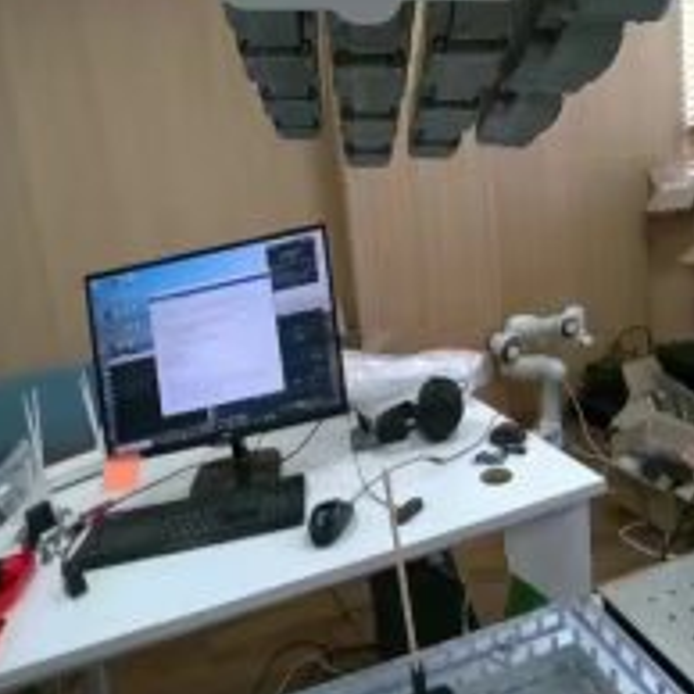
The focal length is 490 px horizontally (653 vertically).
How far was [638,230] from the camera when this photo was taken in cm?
300.6

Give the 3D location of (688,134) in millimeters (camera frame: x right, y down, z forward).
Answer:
(2056, -966, 2972)

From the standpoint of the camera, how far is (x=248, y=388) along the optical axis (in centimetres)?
107.5

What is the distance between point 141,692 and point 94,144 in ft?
6.70

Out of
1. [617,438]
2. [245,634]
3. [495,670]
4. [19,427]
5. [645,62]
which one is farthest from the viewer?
[645,62]

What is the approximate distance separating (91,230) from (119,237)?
0.15 metres

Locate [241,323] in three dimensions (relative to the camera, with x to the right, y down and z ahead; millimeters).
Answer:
(-232, -38, 1075)

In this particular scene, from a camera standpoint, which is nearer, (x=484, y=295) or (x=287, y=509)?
(x=287, y=509)

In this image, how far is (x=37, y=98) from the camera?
8.275ft

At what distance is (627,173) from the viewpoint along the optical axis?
9.719 feet

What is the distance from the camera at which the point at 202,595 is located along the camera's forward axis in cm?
74.9

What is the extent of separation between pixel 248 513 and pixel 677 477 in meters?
1.77

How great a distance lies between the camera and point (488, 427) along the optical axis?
3.660 feet

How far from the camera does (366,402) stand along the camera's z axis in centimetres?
117.3

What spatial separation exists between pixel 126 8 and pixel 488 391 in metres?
2.57

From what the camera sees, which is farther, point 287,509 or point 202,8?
point 202,8

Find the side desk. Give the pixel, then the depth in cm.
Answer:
(273, 563), 79.3 cm

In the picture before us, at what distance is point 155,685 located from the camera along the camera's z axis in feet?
5.67
